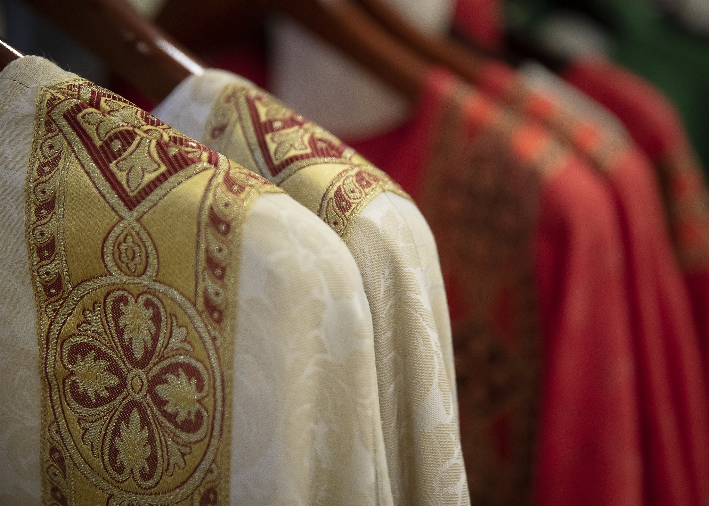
At full length, the embroidered leaf motif located at (133, 444) measures close to 50 mm.
The span of the circular embroidered rosette located at (135, 390) from edge to edge is 169 mm.
From the viewpoint of this photo, the circular embroidered rosette located at (135, 390) is 710 mm away.
